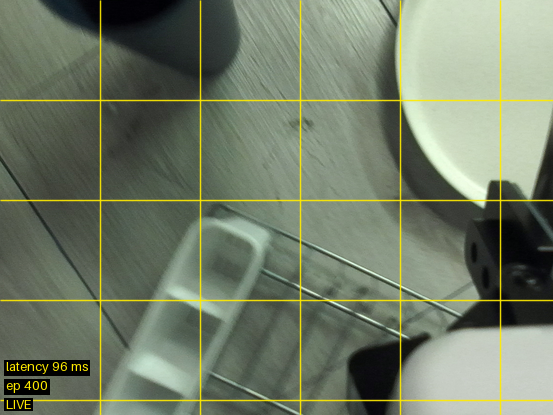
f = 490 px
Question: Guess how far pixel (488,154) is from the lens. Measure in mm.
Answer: Approximately 361 millimetres.

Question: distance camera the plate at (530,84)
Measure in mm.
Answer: Approximately 356 millimetres.

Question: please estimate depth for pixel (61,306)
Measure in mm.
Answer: Approximately 408 millimetres.

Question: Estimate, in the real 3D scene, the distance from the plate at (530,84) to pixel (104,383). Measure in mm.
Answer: Approximately 405 millimetres.

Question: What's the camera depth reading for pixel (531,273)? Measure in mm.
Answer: Approximately 109 millimetres.

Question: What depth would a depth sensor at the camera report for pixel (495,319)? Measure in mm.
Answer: Approximately 103 millimetres.

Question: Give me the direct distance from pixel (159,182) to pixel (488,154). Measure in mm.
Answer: Approximately 253 millimetres.

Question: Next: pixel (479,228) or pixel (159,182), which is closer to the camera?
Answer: Pixel (479,228).

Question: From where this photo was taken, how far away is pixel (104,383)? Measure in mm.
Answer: Approximately 406 millimetres.

